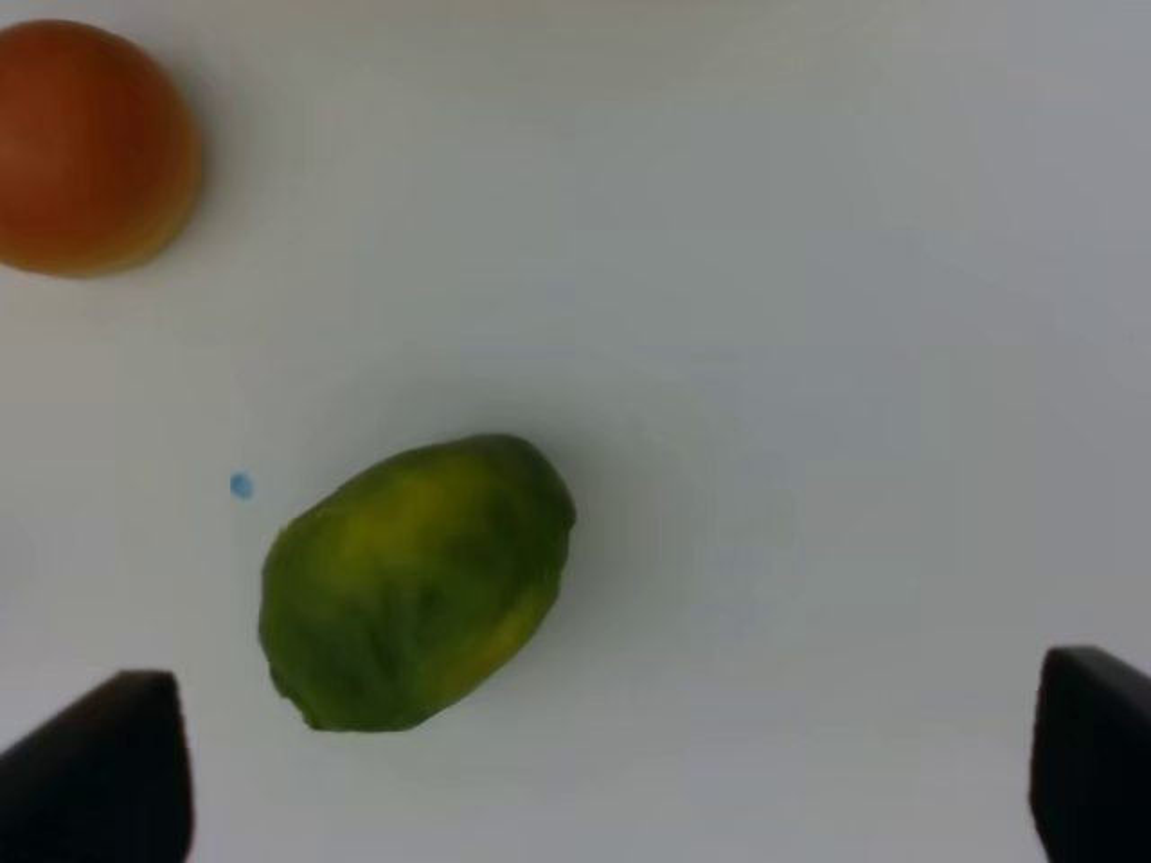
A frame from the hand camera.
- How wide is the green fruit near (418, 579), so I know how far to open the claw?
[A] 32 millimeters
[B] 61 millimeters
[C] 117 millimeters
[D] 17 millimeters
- B
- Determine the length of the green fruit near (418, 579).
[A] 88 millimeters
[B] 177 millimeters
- A
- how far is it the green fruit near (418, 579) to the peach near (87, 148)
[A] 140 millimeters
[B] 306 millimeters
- A
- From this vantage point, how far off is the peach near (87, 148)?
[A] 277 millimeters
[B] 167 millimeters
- A
